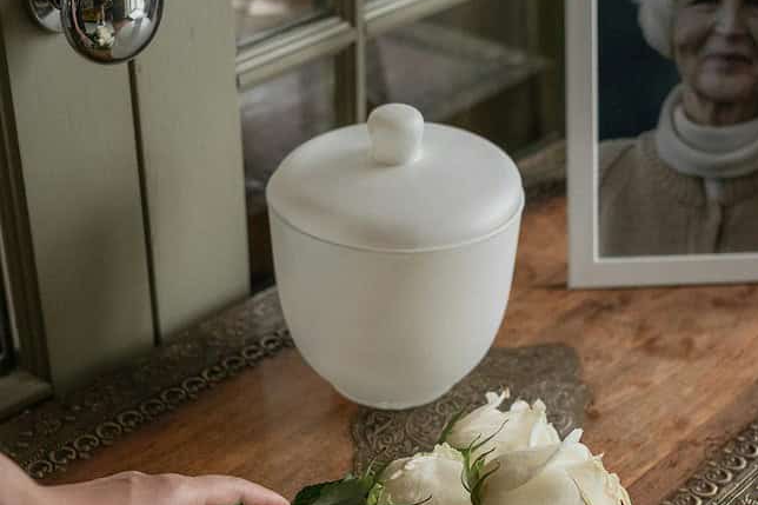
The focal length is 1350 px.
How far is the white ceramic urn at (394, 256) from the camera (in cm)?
86.3
